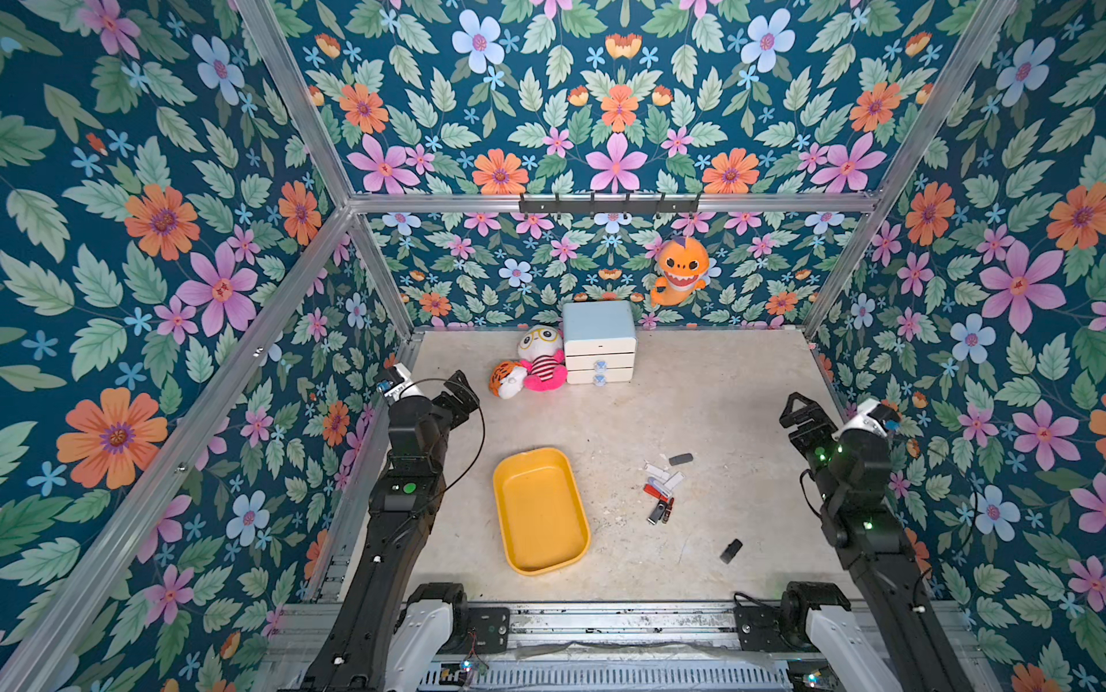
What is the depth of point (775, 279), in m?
1.149
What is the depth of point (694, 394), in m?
1.095
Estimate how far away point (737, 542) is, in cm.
85.0
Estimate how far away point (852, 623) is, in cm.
61.0
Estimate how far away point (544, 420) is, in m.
1.036
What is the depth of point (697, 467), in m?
0.958
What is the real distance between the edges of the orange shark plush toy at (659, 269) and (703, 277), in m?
0.105
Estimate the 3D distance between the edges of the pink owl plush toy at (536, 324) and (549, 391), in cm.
18.6
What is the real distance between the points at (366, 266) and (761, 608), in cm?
115.6
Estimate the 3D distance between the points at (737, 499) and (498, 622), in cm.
54.2
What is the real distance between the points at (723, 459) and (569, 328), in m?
0.470
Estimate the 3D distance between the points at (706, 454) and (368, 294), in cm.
93.3
